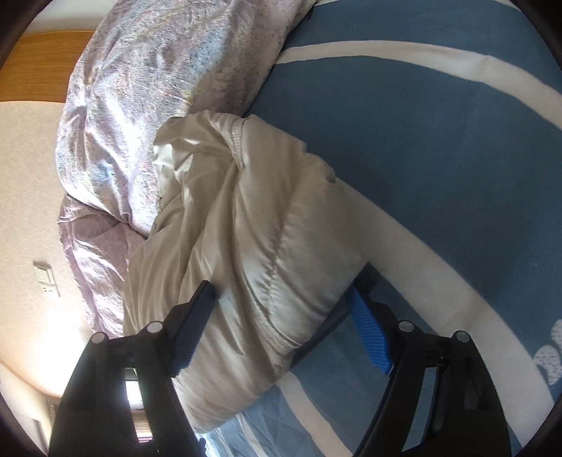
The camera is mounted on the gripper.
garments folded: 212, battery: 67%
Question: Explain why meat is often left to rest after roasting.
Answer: Resting lets the juices settle back through the meat, so less runs out when it is carved.

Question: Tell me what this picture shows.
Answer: A bunched-up beige cloth item lies on blue patterned fabric between two dark gripper fingers, with shiny pale patterned fabric and a light wall behind it.

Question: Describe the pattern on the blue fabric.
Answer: The blue fabric has wide, pale curving stripes across it.

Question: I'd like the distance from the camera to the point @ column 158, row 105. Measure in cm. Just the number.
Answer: 20.8

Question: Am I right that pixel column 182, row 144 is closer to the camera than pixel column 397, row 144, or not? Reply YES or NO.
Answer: NO

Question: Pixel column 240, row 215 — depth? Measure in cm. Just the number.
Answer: 10.4

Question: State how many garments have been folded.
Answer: 212 garments have been folded.

